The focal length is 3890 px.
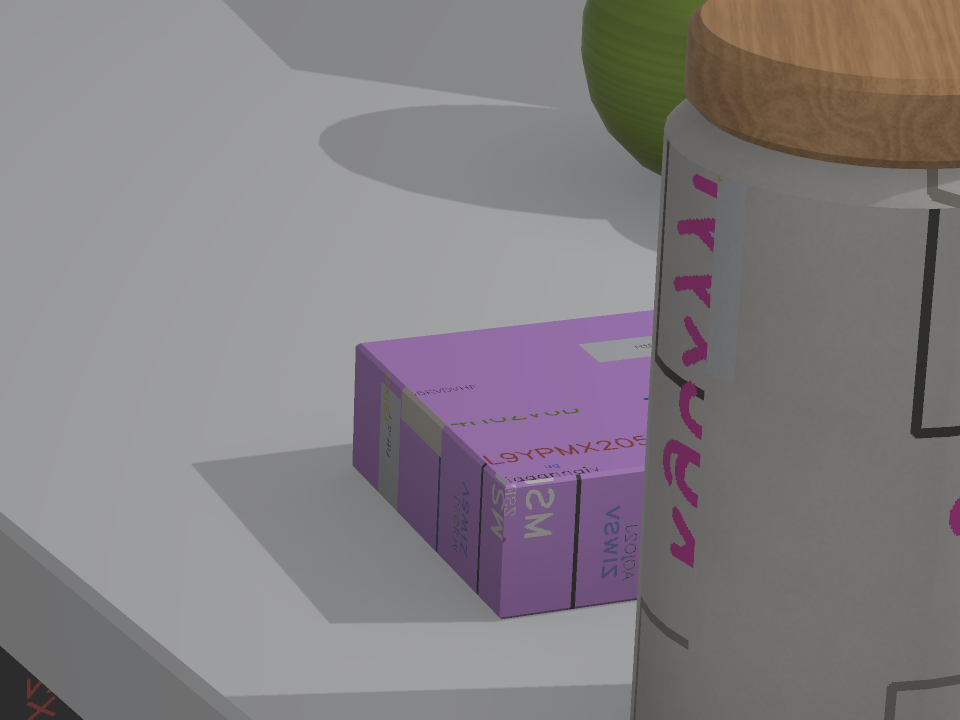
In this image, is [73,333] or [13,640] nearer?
[13,640]

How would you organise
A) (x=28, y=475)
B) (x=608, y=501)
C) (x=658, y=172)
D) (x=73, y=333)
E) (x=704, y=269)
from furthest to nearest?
(x=658, y=172) → (x=73, y=333) → (x=28, y=475) → (x=608, y=501) → (x=704, y=269)

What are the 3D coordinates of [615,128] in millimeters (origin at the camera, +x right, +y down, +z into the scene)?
(34, -58, 979)

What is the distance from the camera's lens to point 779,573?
0.647 meters

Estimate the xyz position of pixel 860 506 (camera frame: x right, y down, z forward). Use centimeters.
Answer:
(6.2, 2.4, 63.9)

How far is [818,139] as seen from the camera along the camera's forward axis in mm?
622

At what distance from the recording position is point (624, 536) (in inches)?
29.65

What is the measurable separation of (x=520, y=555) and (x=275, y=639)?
5.0cm

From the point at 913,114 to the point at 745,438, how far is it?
6.3cm

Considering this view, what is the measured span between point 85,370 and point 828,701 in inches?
10.31

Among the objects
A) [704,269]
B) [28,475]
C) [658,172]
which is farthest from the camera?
[658,172]

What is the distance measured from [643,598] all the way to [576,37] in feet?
1.515

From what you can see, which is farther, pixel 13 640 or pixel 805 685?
pixel 13 640

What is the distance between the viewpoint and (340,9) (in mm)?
1137

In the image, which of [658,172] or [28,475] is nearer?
[28,475]

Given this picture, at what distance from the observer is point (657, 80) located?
3.138 ft

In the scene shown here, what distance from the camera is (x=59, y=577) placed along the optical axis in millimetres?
764

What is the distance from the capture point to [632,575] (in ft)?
2.483

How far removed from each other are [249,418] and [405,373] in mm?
61

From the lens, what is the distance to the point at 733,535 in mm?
649

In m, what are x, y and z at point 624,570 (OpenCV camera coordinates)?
(0.028, 0.041, 0.756)

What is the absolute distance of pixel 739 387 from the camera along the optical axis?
64.0cm
